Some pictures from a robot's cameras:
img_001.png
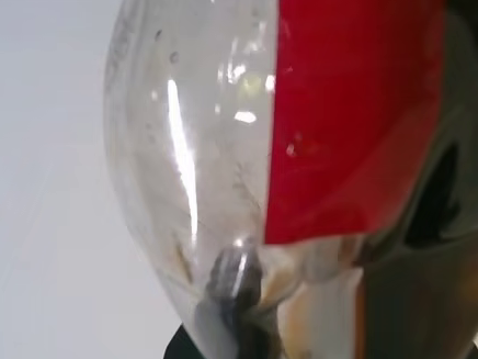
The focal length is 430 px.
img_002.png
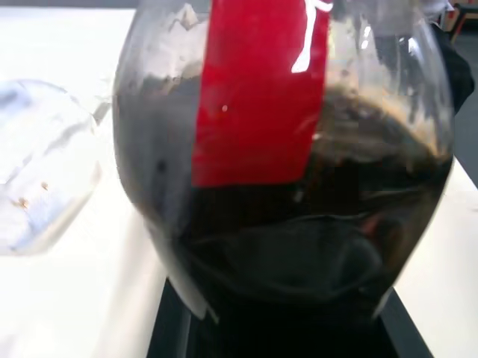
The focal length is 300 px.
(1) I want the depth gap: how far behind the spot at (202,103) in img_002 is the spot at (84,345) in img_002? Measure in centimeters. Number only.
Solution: 2.1
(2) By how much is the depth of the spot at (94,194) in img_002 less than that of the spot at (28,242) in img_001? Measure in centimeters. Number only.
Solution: 13.6
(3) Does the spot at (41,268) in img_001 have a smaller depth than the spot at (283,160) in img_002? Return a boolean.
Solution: false
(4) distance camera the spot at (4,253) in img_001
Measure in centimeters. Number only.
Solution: 32.4
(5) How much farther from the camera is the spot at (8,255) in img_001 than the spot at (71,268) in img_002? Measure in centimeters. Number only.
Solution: 17.5
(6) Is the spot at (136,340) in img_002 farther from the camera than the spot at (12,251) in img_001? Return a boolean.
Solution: false
